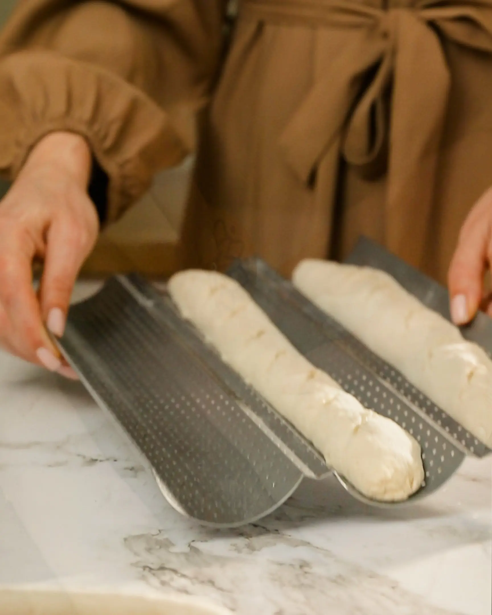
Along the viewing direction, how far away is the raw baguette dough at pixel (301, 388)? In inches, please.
26.2
